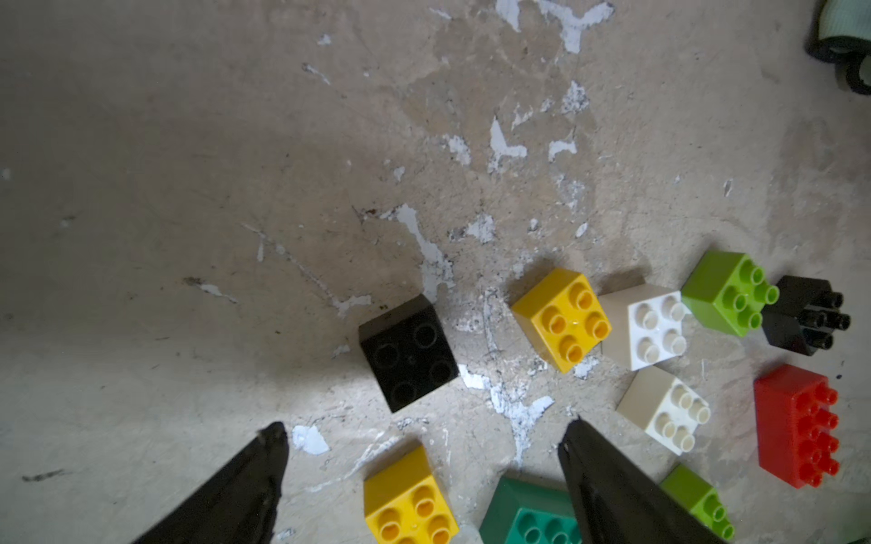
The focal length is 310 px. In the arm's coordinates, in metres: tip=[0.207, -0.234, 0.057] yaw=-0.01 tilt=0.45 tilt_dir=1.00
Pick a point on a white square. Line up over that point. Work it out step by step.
White square: at (660, 405)
Going straight down, the gripper lands at: (415, 395)
Gap right in the image ≈ 0.130 m
Gap up in the image ≈ -0.022 m
Image right, in the arm's axes = (cos(yaw), sin(yaw)) = (cos(-0.01), sin(-0.01)) = (1.000, -0.010)
Image up, in the arm's axes = (-sin(yaw), cos(yaw)) = (0.010, 1.000)
Move = gap right * image right + gap up * image up = 0.130 * (1.000, -0.010) + (-0.022) * (0.010, 1.000) = (0.130, -0.023) m
New position = tip + move = (0.207, -0.234) + (0.130, -0.023) = (0.337, -0.257) m
Length of the move = sqrt(0.130^2 + (-0.023)^2) = 0.132 m
Lined up before the move (within 0.02 m)? 0.132 >= 0.02, so no
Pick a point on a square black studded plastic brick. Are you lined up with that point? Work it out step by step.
Square black studded plastic brick: at (403, 342)
Going straight down, the gripper lands at: (415, 395)
Gap right in the image ≈ -0.004 m
Gap up in the image ≈ 0.021 m
Image right, in the arm's axes = (cos(yaw), sin(yaw)) = (cos(-0.01), sin(-0.01)) = (1.000, -0.010)
Image up, in the arm's axes = (-sin(yaw), cos(yaw)) = (0.010, 1.000)
Move = gap right * image right + gap up * image up = -0.004 * (1.000, -0.010) + 0.021 * (0.010, 1.000) = (-0.004, 0.021) m
New position = tip + move = (0.207, -0.234) + (-0.004, 0.021) = (0.203, -0.213) m
Length of the move = sqrt((-0.004)^2 + 0.021^2) = 0.021 m
Lined up (within 0.02 m)? 0.021 >= 0.02, so no
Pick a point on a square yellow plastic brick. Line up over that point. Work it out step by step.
Square yellow plastic brick: at (564, 322)
Going straight down, the gripper lands at: (415, 395)
Gap right in the image ≈ 0.066 m
Gap up in the image ≈ 0.025 m
Image right, in the arm's axes = (cos(yaw), sin(yaw)) = (cos(-0.01), sin(-0.01)) = (1.000, -0.010)
Image up, in the arm's axes = (-sin(yaw), cos(yaw)) = (0.010, 1.000)
Move = gap right * image right + gap up * image up = 0.066 * (1.000, -0.010) + 0.025 * (0.010, 1.000) = (0.066, 0.024) m
New position = tip + move = (0.207, -0.234) + (0.066, 0.024) = (0.273, -0.210) m
Length of the move = sqrt(0.066^2 + 0.024^2) = 0.070 m
Lined up before the move (within 0.02 m)? 0.070 >= 0.02, so no
